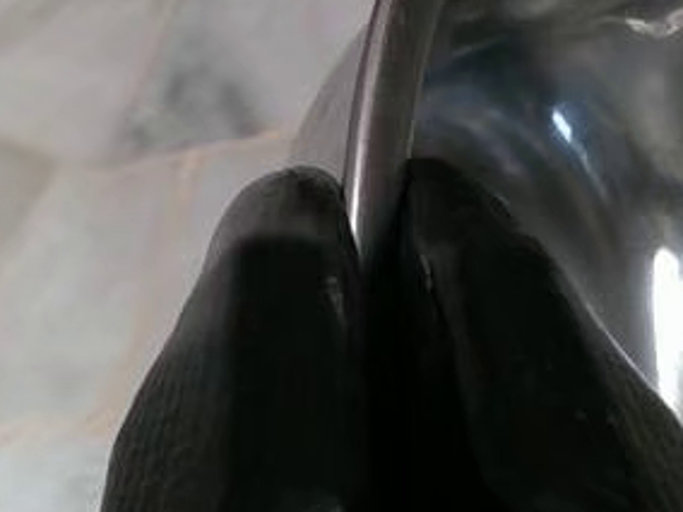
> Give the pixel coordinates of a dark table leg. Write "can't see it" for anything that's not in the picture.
can't see it
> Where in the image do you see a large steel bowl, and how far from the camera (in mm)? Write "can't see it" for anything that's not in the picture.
(643,188), 203 millimeters
